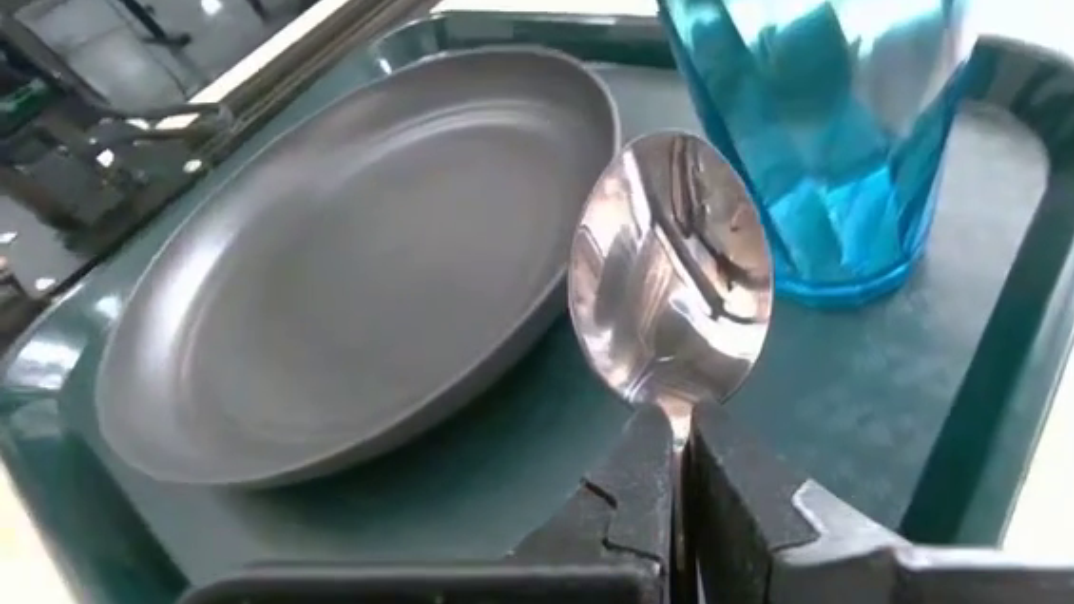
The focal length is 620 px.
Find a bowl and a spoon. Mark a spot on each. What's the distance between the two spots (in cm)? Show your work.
Bowl: pixel (362, 257), depth ≈ 31.0 cm
Spoon: pixel (671, 266), depth ≈ 11.7 cm
Difference in the image plane ≈ 14.0 cm
Depth difference = 31.0 - 11.7 = 19.3 cm
Total distance = √(difference in the image plane² + depth difference²) = √(14.0² + 19.3²) = 23.8 cm
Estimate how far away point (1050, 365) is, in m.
0.173
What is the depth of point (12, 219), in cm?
41.5
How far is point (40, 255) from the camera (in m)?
0.392
